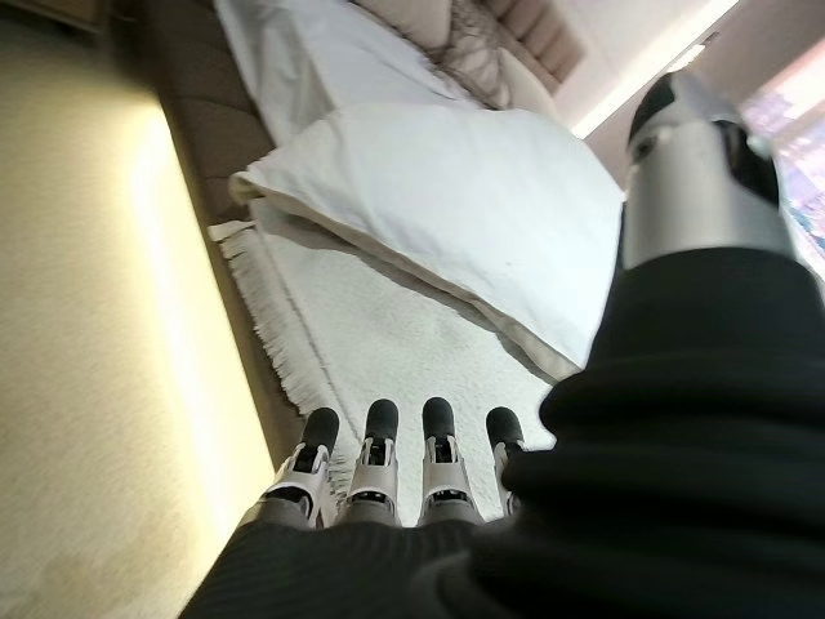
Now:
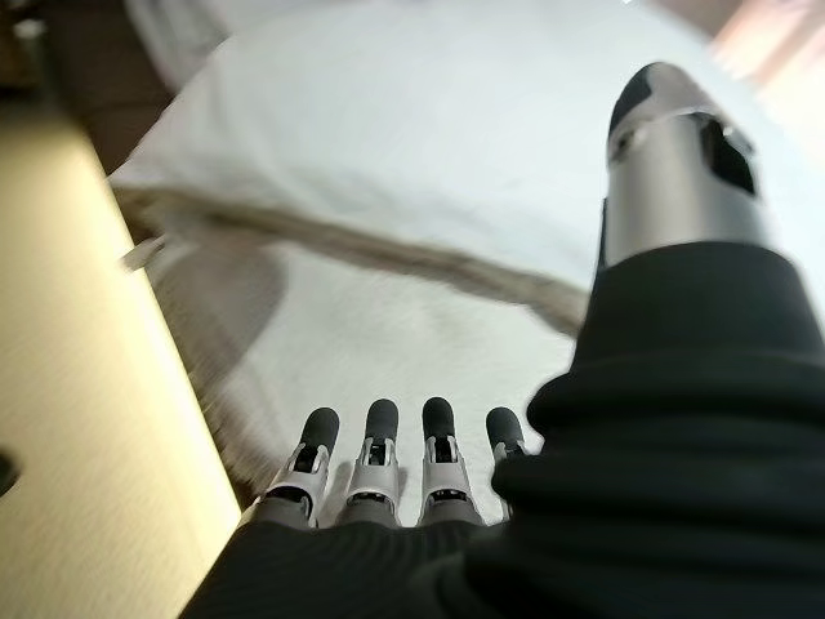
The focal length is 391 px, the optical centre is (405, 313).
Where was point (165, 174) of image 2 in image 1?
[283, 184]
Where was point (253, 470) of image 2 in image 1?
[304, 400]
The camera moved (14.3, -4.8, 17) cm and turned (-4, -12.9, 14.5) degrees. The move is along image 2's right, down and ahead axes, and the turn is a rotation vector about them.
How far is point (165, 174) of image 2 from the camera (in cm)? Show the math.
Same point in image 1: (283, 184)
Lens distortion: small
With the camera's turn undone = (283, 184) rotated by (4, 12.9, -14.5) degrees = (342, 184)
Parallax in x = 342 − 165 = 177 px
Pixels from centre = 342 − 405 = -63 px
Depth = (focal length × move right − pixels from centre × move ahead) / parallax = (391 × 14.3 − (-63) × 17) / 177 = (5591.3 − (-1071)) / 177 = 6662.3 / 177 = 37.6 cm
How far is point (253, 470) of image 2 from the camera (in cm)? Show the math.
Same point in image 1: (304, 400)
Lens distortion: small
With the camera's turn undone = (304, 400) rotated by (4, 12.9, -14.5) degrees = (414, 381)
Parallax in x = 414 − 253 = 161 px
Pixels from centre = 414 − 405 = 9 px
Depth = (focal length × move right − pixels from centre × move ahead) / parallax = (391 × 14.3 − 9 × 17) / 161 = (5591.3 − 153) / 161 = 5438.3 / 161 = 33.8 cm
